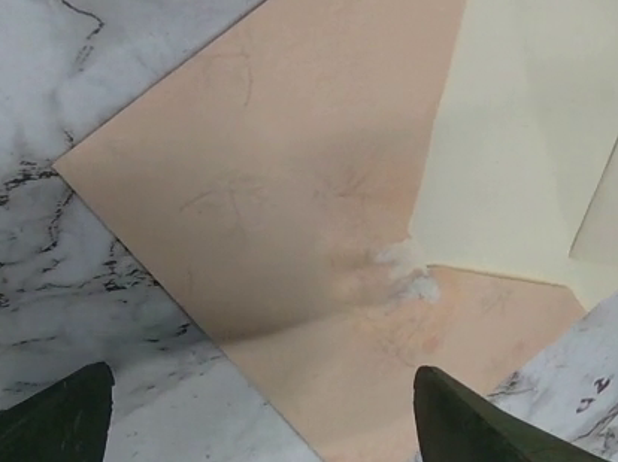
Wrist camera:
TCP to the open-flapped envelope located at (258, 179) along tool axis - 1.4 inches.
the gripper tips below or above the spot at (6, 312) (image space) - Below.
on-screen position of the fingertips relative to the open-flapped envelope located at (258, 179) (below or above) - Below.
